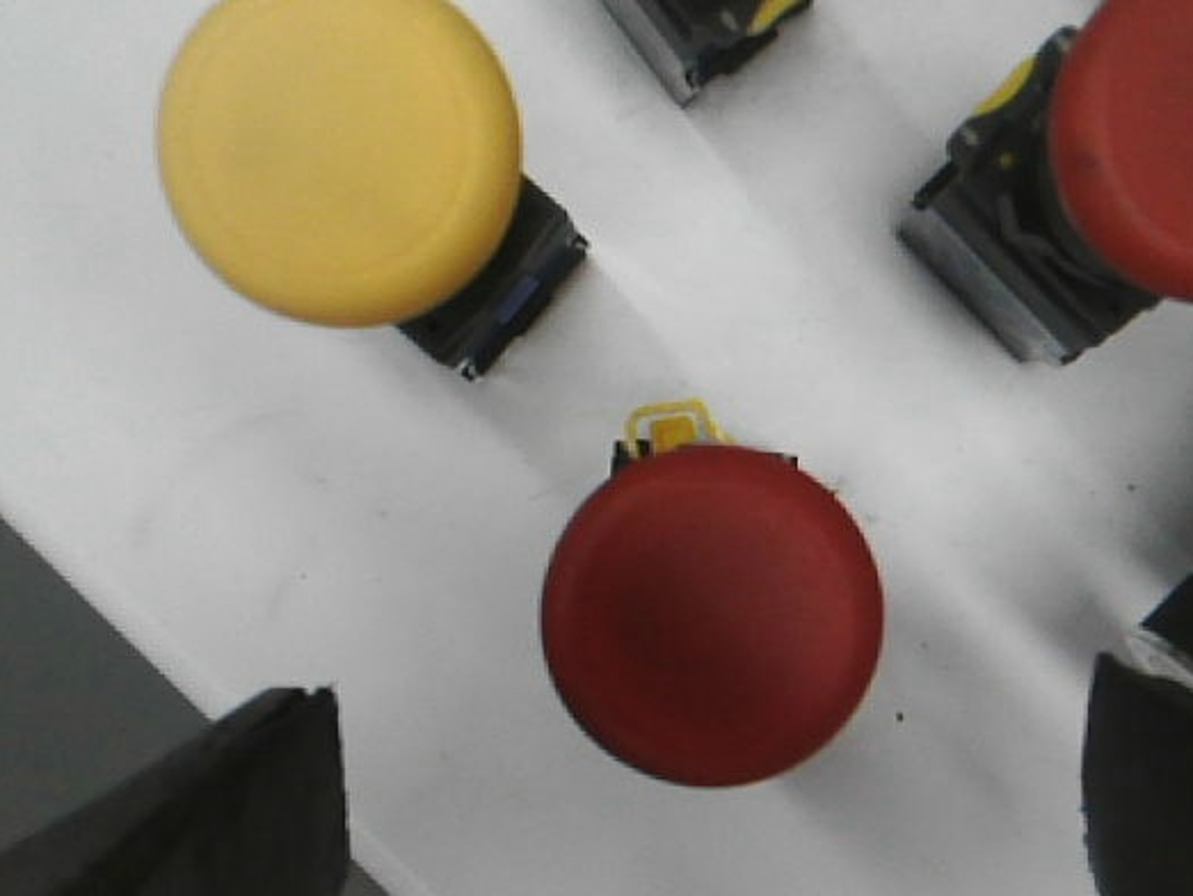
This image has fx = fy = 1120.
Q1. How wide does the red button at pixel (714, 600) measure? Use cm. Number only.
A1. 3.8

